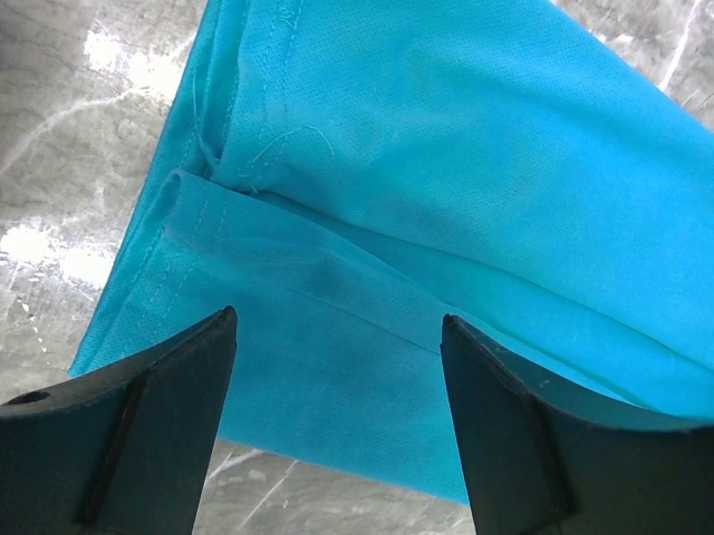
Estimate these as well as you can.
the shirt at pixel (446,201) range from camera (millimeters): 190
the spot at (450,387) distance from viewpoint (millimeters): 137
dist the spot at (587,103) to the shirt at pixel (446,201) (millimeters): 81
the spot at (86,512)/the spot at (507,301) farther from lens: spot at (507,301)
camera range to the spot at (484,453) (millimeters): 100
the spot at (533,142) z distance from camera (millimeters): 196
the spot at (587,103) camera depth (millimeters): 197
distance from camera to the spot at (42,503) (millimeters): 62
